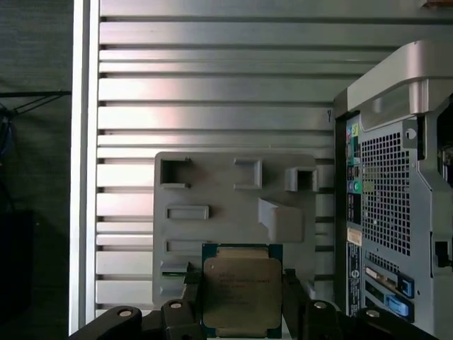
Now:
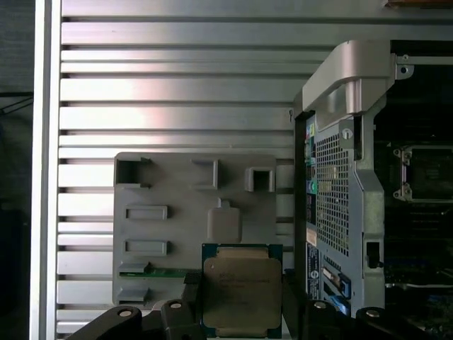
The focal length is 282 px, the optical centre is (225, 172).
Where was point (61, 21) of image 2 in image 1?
[100, 21]
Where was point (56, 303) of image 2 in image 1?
[96, 303]
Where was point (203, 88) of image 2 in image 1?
[242, 88]
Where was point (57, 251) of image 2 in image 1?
[96, 250]
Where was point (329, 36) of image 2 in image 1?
[367, 36]
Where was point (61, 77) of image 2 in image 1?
[99, 77]
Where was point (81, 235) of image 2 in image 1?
[120, 235]
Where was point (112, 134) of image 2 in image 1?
[150, 133]
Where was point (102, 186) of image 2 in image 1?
[141, 186]
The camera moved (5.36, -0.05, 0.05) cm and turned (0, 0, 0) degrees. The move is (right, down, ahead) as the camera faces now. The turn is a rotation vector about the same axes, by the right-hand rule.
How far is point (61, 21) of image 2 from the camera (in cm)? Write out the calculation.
In image 1: (100, 21)
Lens distortion: small
Without the rotation = (100, 21) rotated by (0, 0, 0) degrees = (100, 21)
Disparity in x = 100 - 61 = 39 px
Pixels from centre = 100 - 225 = -125 px
Depth = (focal length * move right - pixels from centre * move ahead) / disparity = (282 * 5.36 - (-125) * 0.05) / 39 = (1511.52 - (-6.25)) / 39 = 1517.77 / 39 = 38.9 cm
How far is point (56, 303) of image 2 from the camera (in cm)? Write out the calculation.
In image 1: (96, 303)
Lens distortion: small
Without the rotation = (96, 303) rotated by (0, 0, 0) degrees = (96, 303)
Disparity in x = 96 - 56 = 40 px
Pixels from centre = 96 - 225 = -129 px
Depth = (focal length * move right - pixels from centre * move ahead) / disparity = (282 * 5.36 - (-129) * 0.05) / 40 = (1511.52 - (-6.45)) / 40 = 1517.97 / 40 = 37.9 cm
